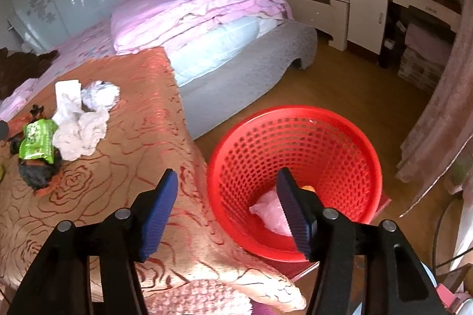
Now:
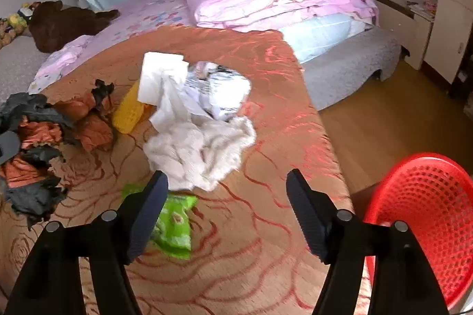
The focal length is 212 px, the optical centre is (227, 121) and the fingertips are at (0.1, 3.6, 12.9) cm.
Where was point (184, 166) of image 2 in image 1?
[70, 144]
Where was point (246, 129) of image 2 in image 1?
[101, 113]
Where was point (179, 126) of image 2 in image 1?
[64, 123]
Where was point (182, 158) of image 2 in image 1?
[68, 140]
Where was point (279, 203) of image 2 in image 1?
[124, 152]
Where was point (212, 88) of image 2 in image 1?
[93, 95]
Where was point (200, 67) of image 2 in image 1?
[93, 85]
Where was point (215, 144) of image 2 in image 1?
[83, 127]
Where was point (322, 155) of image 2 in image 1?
[155, 120]
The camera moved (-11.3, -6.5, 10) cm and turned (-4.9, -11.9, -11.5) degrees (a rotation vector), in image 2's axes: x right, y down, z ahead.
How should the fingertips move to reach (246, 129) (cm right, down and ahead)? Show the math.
Match in image 1: (101, 113)
Lens distortion: too large to triangulate
Depth ≈ 17.1 cm
Right of the camera = (x - centre x) * depth / focal length = (246 - 227) * 17.1 / 212 = 1.5 cm
Down from the camera = (y - centre y) * depth / focal length = (129 - 121) * 17.1 / 212 = 0.6 cm
Offset = (right, down, depth) - fingertips = (1.5, 0.6, 17.1) - (0.1, 3.6, 12.9) = (1.4, -3.0, 4.2) cm
Between the fingers? no
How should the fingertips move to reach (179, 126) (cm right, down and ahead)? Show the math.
Match in image 1: (64, 123)
Lens distortion: too large to triangulate
Depth ≈ 15.2 cm
Right of the camera = (x - centre x) * depth / focal length = (179 - 227) * 15.2 / 212 = -3.4 cm
Down from the camera = (y - centre y) * depth / focal length = (126 - 121) * 15.2 / 212 = 0.4 cm
Offset = (right, down, depth) - fingertips = (-3.4, 0.4, 15.2) - (0.1, 3.6, 12.9) = (-3.5, -3.2, 2.3) cm
Between the fingers? no
